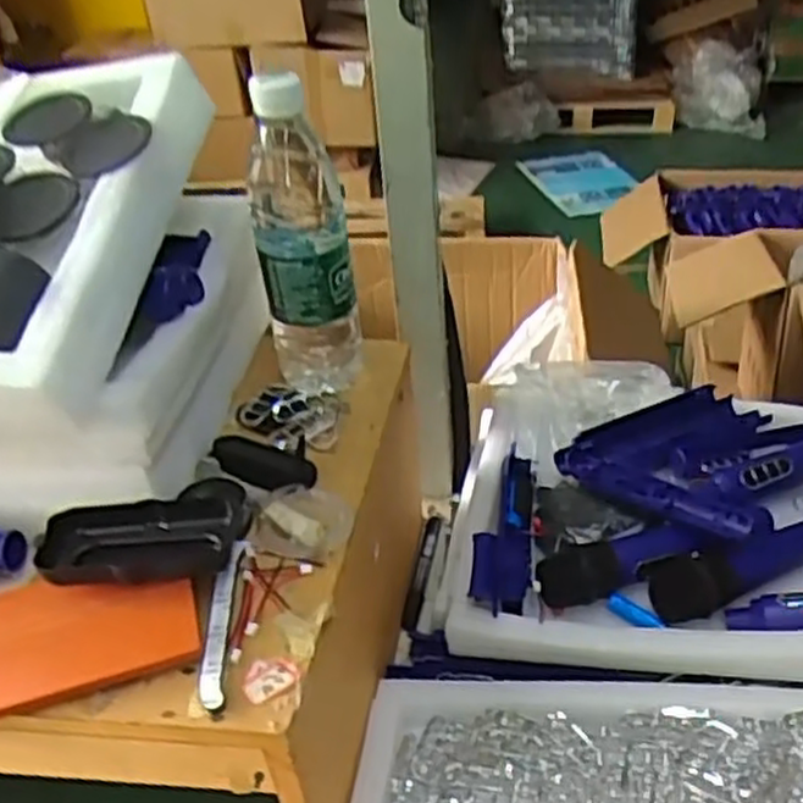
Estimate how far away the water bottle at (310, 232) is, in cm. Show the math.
Endpoints: (276, 71), (321, 395)
Physical span ≈ 23.2 cm
Span in the image = √((321 - 276)² + (395 - 71)²) = 327 px
Focal length ≈ 910 px
Depth = focal length · physical span / span in the image = 910 · 23.2 / 327 = 64.6 cm
